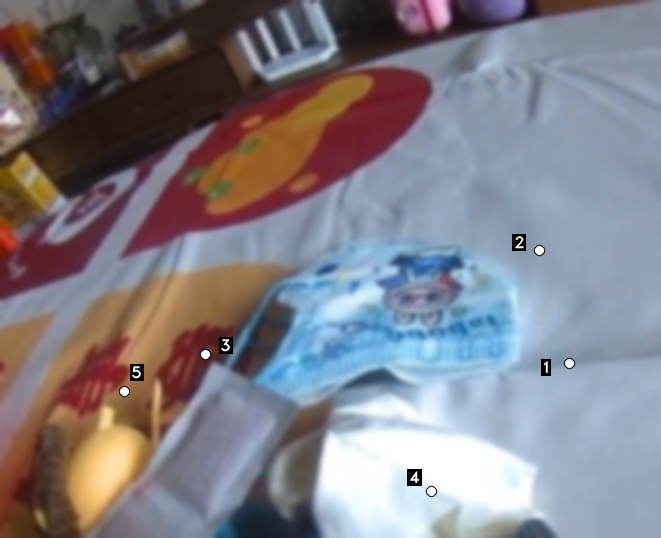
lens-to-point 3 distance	0.281 m
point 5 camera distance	0.286 m
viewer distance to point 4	0.125 m
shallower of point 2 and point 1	Point 1
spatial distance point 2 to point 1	0.071 m
